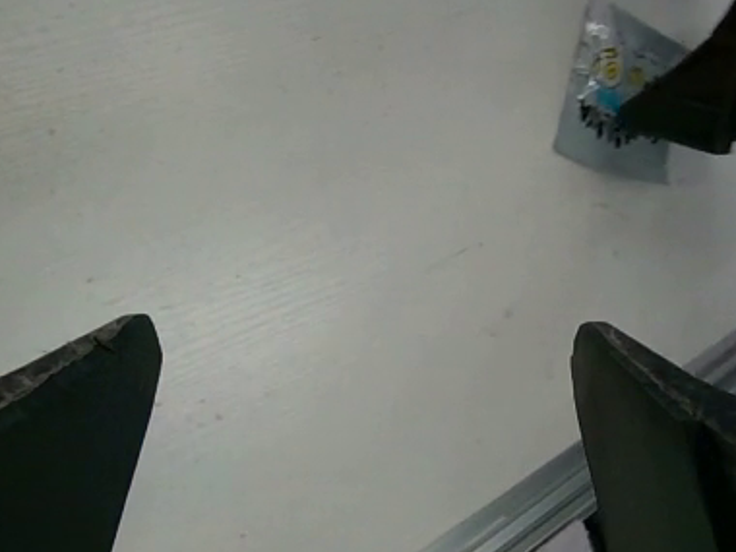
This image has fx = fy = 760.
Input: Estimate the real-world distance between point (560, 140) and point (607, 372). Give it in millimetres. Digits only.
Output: 386
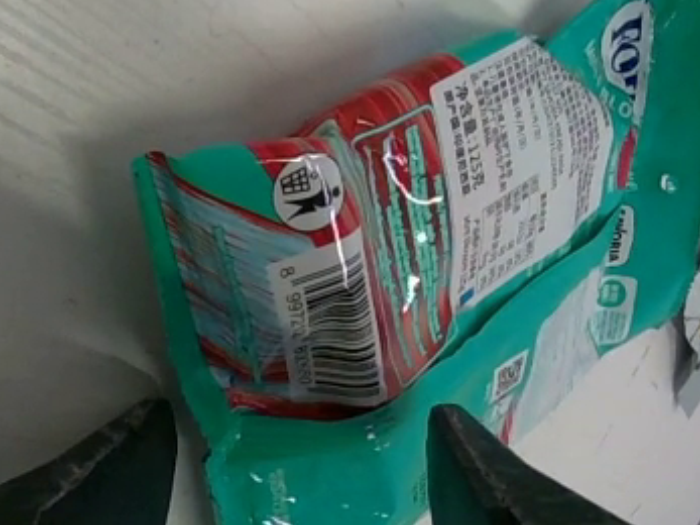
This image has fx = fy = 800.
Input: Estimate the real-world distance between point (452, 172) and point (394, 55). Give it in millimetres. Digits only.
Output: 29
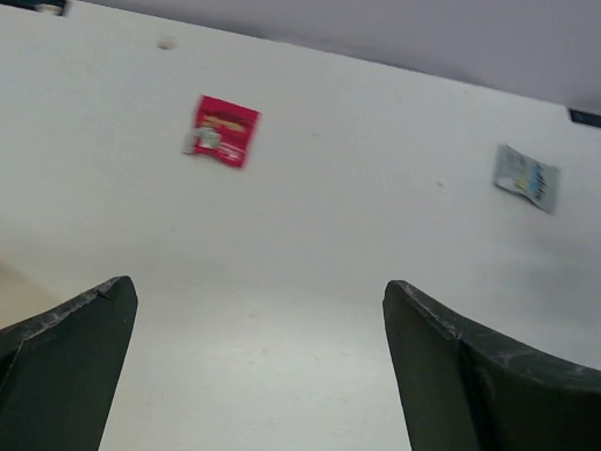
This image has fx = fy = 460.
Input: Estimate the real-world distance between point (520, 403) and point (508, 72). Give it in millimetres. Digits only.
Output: 853
